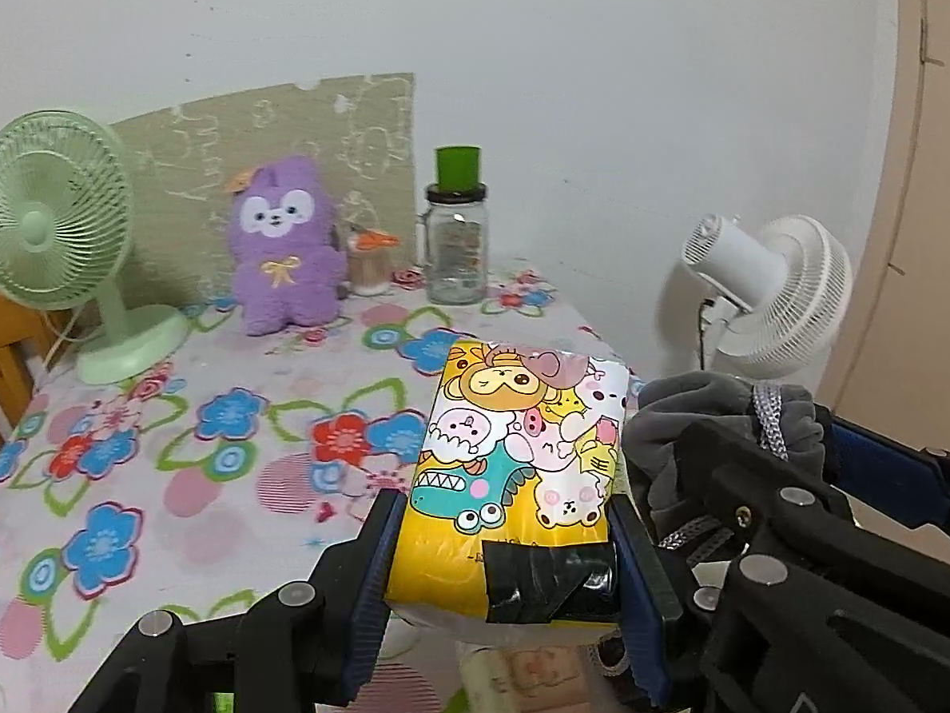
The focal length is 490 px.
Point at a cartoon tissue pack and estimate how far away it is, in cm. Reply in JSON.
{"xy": [518, 460], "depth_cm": 11.3}
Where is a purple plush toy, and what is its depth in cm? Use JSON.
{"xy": [288, 276], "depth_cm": 51.9}
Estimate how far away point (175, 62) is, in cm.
43.4
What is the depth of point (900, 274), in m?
0.84
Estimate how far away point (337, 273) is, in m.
0.56
